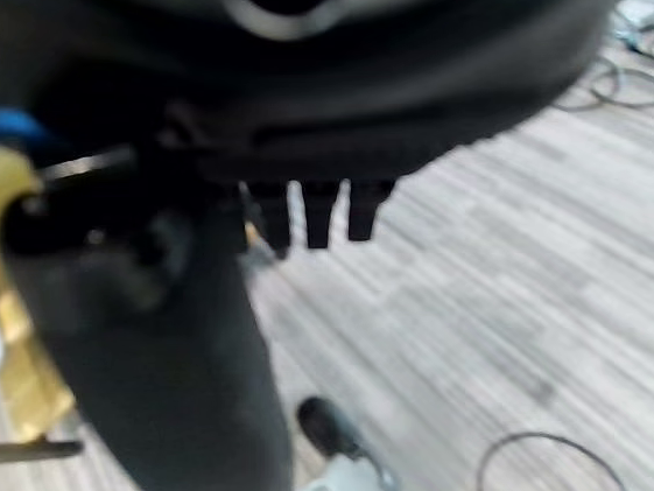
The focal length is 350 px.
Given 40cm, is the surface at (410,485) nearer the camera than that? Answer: No.
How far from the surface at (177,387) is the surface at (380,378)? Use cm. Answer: 54.0
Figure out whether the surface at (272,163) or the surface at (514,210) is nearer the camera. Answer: surface at (272,163)
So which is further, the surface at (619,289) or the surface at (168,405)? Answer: surface at (619,289)
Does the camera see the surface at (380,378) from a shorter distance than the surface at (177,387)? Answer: No.
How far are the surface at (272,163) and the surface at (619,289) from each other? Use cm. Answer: 67.0
